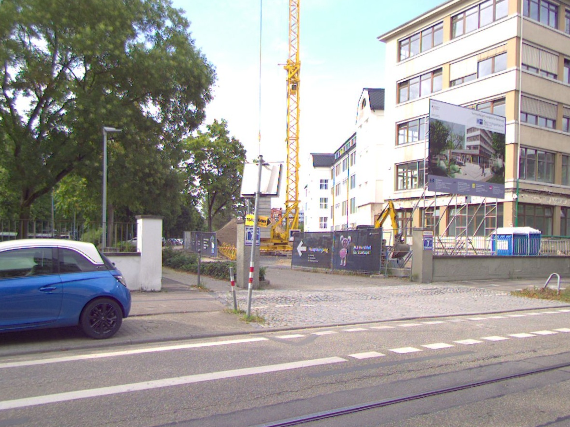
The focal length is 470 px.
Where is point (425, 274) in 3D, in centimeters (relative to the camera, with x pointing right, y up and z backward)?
(521, -220, -1807)

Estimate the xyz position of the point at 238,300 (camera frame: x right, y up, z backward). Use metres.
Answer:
(-1.10, -1.95, -10.95)

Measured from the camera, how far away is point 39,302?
6.57 m

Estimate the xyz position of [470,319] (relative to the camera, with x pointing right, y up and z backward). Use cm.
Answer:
(367, -204, -967)

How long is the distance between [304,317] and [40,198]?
49.8m

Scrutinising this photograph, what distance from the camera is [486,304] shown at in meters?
12.7

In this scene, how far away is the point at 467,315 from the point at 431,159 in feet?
32.6

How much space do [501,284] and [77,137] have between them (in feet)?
51.3

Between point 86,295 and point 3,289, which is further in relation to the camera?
point 86,295

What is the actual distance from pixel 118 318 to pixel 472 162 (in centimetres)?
1693

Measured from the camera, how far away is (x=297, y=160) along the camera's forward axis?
43.1 meters

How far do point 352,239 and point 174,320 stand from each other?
13927 millimetres

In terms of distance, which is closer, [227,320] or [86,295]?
[86,295]

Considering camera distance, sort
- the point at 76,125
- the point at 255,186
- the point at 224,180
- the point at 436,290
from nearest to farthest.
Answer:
the point at 255,186 < the point at 436,290 < the point at 76,125 < the point at 224,180

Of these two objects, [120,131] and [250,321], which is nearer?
[250,321]

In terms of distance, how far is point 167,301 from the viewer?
1030 centimetres

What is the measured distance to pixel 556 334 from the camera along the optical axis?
819 cm

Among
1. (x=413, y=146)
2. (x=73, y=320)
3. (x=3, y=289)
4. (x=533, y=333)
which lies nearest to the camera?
(x=3, y=289)

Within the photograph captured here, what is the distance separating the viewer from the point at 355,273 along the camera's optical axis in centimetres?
1963

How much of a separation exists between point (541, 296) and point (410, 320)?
7.48 metres

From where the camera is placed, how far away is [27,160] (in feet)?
54.8

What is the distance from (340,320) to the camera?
30.8 ft

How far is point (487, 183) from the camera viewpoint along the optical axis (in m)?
21.4
